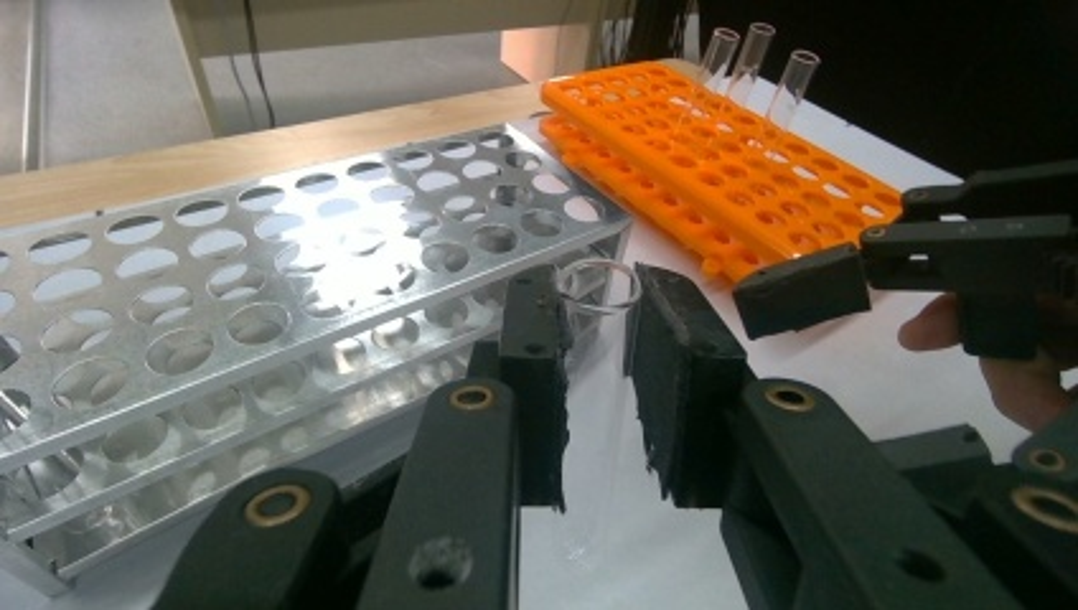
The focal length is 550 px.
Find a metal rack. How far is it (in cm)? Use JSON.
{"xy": [291, 291], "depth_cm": 19.2}
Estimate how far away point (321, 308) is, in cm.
18.9
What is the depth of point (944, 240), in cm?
15.7
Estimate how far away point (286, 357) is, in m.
0.177
